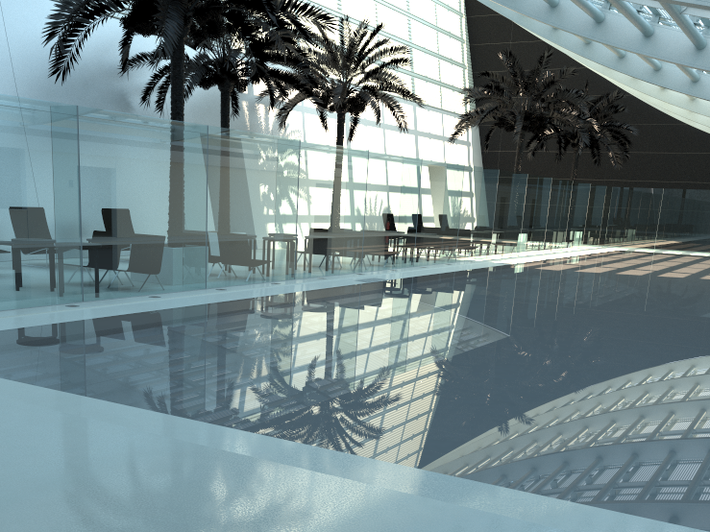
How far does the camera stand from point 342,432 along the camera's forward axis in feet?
19.6

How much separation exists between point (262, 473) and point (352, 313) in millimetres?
7855

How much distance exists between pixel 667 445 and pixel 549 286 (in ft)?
41.9

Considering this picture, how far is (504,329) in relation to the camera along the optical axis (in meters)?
11.7

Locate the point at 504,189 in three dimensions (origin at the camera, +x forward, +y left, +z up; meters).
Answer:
(27.41, -4.62, 2.26)

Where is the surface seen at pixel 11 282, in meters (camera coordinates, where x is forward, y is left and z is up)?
(10.82, 4.47, -0.20)

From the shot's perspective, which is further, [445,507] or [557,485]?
[557,485]

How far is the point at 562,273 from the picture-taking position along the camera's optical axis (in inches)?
905

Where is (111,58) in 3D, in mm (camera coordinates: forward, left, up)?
(21873, 6047, 5057)

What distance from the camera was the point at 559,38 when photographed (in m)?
23.8

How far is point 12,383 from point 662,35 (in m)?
14.0

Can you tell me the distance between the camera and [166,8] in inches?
588

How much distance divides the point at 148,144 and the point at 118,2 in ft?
11.4

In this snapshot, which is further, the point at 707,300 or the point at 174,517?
the point at 707,300

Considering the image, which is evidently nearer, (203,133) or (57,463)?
(57,463)

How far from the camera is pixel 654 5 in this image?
14046mm

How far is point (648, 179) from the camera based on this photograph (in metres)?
40.8

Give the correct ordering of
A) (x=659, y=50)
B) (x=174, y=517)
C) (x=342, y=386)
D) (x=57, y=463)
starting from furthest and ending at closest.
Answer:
(x=659, y=50) → (x=342, y=386) → (x=57, y=463) → (x=174, y=517)

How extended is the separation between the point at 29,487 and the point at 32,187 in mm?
7544

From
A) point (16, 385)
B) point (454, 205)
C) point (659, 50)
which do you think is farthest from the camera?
point (454, 205)

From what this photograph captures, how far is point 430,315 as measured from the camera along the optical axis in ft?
42.2

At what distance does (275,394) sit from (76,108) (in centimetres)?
643

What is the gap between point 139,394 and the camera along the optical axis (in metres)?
6.79
